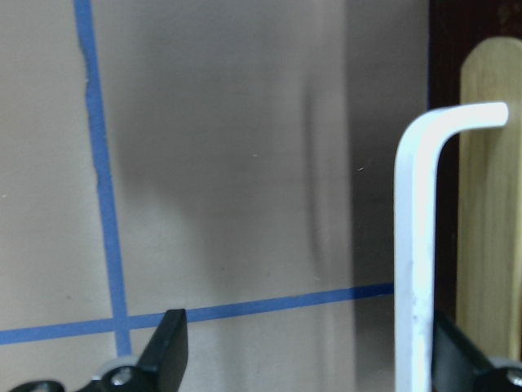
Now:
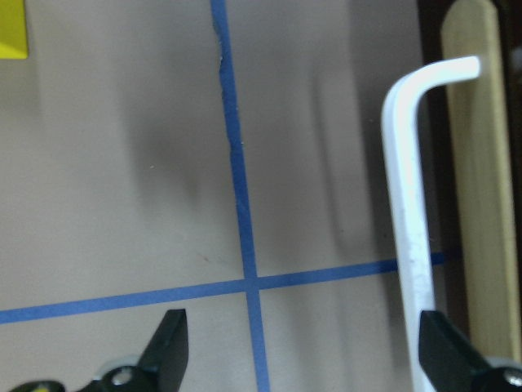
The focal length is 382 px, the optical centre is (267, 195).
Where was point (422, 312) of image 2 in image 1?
on the gripper
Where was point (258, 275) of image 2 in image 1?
[129, 314]
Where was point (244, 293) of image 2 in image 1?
[112, 333]
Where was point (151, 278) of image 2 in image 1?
[3, 317]
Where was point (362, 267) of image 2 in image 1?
[243, 307]
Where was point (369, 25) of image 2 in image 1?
[255, 57]
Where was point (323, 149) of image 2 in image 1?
[202, 183]
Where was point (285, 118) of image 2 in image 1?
[161, 150]
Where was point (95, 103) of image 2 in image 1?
out of view
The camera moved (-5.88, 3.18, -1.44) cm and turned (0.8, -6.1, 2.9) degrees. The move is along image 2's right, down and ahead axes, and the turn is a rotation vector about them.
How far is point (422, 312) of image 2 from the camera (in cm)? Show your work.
Same point in image 1: it moves with the camera, so can't triangulate
Estimated depth: about 13.8 cm
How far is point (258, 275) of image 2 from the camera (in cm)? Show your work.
Same point in image 1: (129, 314)
Lens distortion: small
With the camera's turn undone = (129, 314) rotated by (-0.8, 6.1, -2.9) degrees = (179, 322)
Disparity in x = 179 - 258 = -79 px
Pixels from centre = 179 - 267 = -88 px
Depth = (focal length * move right - pixels from centre * move ahead) / disparity = (382 * (-5.88) - (-88) * (-1.44)) / (-79) = (-2246.16 - 126.72) / (-79) = -2372.88 / (-79) = 30.0 cm
